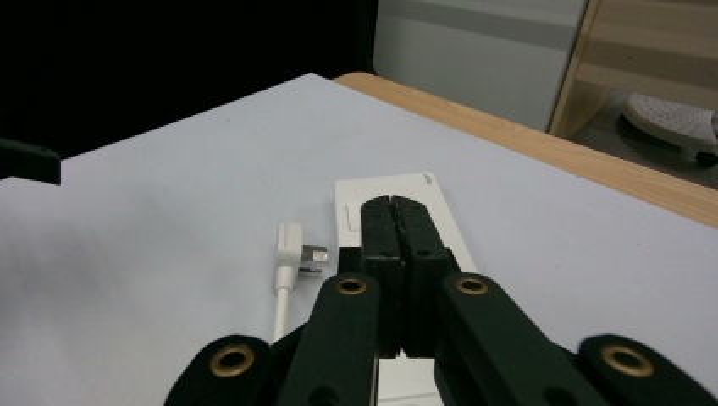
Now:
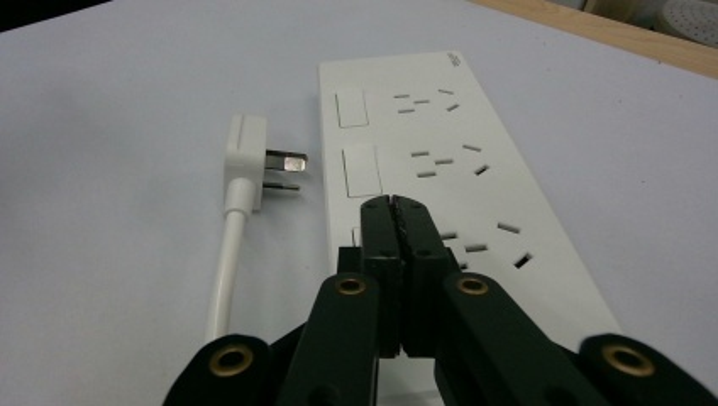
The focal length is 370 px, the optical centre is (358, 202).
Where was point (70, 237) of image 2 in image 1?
[166, 305]
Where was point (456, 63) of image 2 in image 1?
[429, 182]
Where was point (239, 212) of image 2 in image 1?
[286, 289]
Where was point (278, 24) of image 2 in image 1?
[302, 143]
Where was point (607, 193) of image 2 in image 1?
[531, 275]
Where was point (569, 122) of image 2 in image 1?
[510, 222]
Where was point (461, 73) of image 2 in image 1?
[432, 190]
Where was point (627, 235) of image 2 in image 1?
[541, 304]
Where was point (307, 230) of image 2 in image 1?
hidden
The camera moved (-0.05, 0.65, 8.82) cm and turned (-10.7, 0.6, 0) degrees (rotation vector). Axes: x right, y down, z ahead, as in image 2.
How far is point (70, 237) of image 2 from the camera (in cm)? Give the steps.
Match in image 1: (166, 305)
Lens distortion: small
Corrected for the turn = (166, 305) rotated by (10.7, -0.6, 0) degrees = (168, 234)
Shift in x = 168 - 70 = 98 px
Pixels from centre = 168 - 358 = -190 px
Depth = (focal length × move right - pixels from centre × move ahead) / shift = (370 × (-0.05) - (-190) × 8.82) / 98 = (-18.5 - (-1675.8)) / 98 = 1657.3 / 98 = 16.9 cm
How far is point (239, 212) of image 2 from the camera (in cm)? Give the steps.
Match in image 1: (286, 289)
Lens distortion: small
Corrected for the turn = (286, 289) rotated by (10.7, -0.6, 0) degrees = (284, 218)
Shift in x = 284 - 239 = 45 px
Pixels from centre = 284 - 358 = -74 px
Depth = (focal length × move right - pixels from centre × move ahead) / shift = (370 × (-0.05) - (-74) × 8.82) / 45 = (-18.5 - (-652.68)) / 45 = 634.18 / 45 = 14.1 cm
